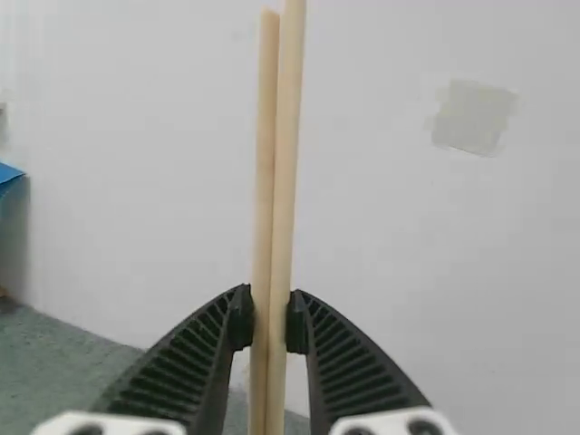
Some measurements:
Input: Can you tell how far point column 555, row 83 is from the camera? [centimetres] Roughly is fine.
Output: Around 36cm.
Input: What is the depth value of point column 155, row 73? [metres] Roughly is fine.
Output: Point column 155, row 73 sits about 0.46m away.
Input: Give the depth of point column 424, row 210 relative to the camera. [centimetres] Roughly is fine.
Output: About 40cm.
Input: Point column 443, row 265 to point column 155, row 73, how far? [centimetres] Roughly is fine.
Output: roughly 37cm
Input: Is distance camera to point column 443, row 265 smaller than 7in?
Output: no
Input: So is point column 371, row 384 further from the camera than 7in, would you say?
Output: no
